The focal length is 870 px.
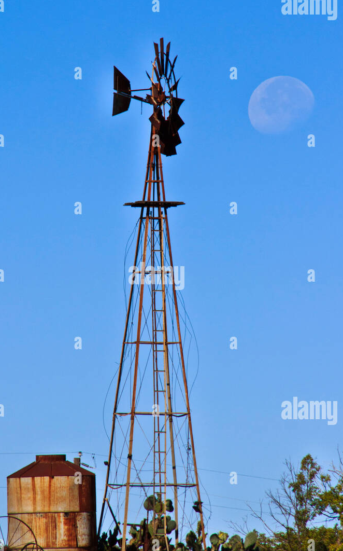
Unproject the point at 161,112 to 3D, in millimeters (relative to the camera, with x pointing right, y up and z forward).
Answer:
(-315, 5048, 26983)

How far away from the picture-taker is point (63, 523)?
83.1 feet

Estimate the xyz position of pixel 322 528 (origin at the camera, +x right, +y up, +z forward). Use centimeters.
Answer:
(600, -1010, 3437)

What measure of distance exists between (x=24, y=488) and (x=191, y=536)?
5415mm

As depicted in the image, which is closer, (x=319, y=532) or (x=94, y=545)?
(x=94, y=545)

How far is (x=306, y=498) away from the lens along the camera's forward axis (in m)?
43.4

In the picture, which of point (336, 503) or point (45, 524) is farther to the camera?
point (336, 503)

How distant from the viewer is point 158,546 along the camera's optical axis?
25434mm

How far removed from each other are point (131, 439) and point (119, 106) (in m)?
9.99

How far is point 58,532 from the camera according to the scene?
25.3 meters

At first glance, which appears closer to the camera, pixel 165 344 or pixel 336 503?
pixel 165 344

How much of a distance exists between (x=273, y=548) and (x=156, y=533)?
1204 cm

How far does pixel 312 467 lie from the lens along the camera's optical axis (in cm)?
4580

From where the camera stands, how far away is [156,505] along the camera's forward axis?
26.6 m

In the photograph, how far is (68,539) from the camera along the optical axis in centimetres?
2528

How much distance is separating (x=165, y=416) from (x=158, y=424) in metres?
0.39

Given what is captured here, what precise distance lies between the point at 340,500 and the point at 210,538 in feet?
26.0

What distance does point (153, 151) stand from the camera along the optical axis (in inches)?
1057

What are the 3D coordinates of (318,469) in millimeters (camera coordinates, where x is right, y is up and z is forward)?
(7817, -10262, 45773)

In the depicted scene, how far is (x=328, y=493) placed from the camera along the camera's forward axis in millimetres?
33320

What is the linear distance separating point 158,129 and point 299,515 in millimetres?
23514
